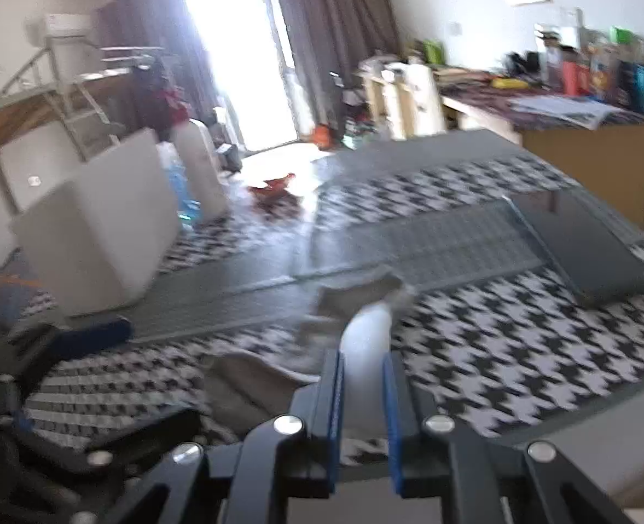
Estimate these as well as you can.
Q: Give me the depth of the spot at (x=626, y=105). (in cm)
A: The camera is 57.6 cm from the spot at (x=626, y=105).
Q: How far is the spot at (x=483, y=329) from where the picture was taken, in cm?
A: Approximately 19.4 cm.
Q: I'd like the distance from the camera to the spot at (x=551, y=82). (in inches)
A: Roughly 32.2 in.
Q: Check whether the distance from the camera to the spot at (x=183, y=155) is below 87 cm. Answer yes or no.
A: Yes
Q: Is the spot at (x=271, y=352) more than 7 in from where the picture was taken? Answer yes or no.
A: Yes
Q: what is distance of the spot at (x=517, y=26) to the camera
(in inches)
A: It's roughly 41.8 in from the lens.
